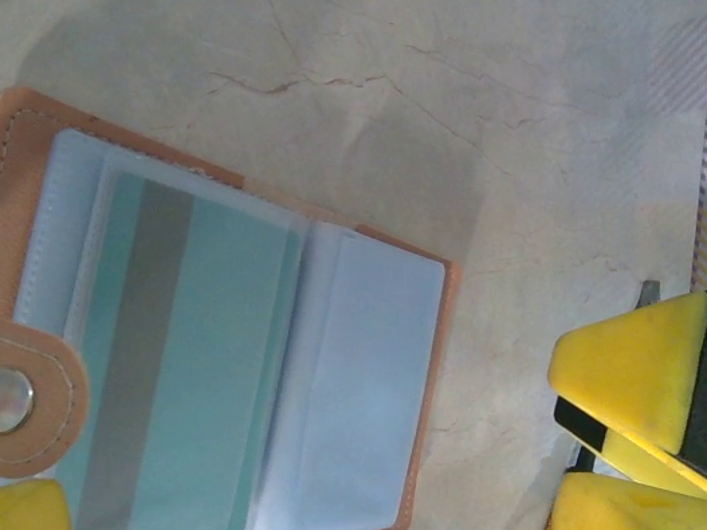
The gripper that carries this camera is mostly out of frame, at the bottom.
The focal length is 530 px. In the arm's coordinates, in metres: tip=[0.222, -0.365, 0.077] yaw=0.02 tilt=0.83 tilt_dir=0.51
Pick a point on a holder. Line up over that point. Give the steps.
Holder: at (373, 384)
Spot straight below the gripper: (175, 439)
Gap right in the image ≈ 0.069 m
Gap up in the image ≈ 0.002 m
Image right, in the arm's axes = (cos(yaw), sin(yaw)) = (cos(0.02), sin(0.02)) = (1.000, 0.020)
Image up, in the arm's axes = (-sin(yaw), cos(yaw)) = (-0.020, 1.000)
Move = gap right × image right + gap up × image up = 0.069 × (1.000, 0.020) + 0.002 × (-0.020, 1.000) = (0.069, 0.003) m
New position = tip + move = (0.222, -0.365) + (0.069, 0.003) = (0.291, -0.362) m
Length of the move = √(0.069² + 0.003²) = 0.069 m
Lined up before the move (within 0.02 m)? 0.069 ≥ 0.02, so no
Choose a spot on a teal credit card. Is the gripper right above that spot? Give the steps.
Teal credit card: at (205, 384)
Spot straight below the gripper: (175, 439)
Gap right in the image ≈ 0.008 m
Gap up in the image ≈ 0.012 m
Image right, in the arm's axes = (cos(yaw), sin(yaw)) = (cos(0.02), sin(0.02)) = (1.000, 0.020)
Image up, in the arm's axes = (-sin(yaw), cos(yaw)) = (-0.020, 1.000)
Move = gap right × image right + gap up × image up = 0.008 × (1.000, 0.020) + 0.012 × (-0.020, 1.000) = (0.008, 0.012) m
New position = tip + move = (0.222, -0.365) + (0.008, 0.012) = (0.230, -0.353) m
Length of the move = √(0.008² + 0.012²) = 0.014 m
Lined up (within 0.02 m)? 0.014 < 0.02, so yes
